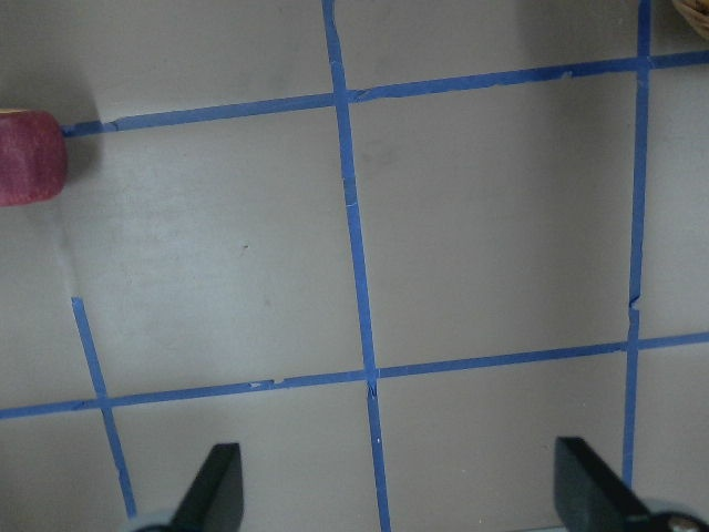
**Question:** depth check: the surface at (236, 358) beyond the surface at (528, 54)? Yes or no?
**Answer:** yes

**Question:** Give the depth of the surface at (448, 319) relative to the camera. In millimeters, please.
**Answer:** The estimated depth of the surface at (448, 319) from the camera is 453 mm.

**Question:** camera to the surface at (566, 412) distance pls
In millimeters, please.
**Answer:** Seen from the camera, the surface at (566, 412) lies at a depth of 479 mm.

**Question:** What distance separates the surface at (236, 358) from the surface at (566, 412)? In millimeters, please.
**Answer:** Going straight from the surface at (236, 358) to the surface at (566, 412) covers 308 mm.

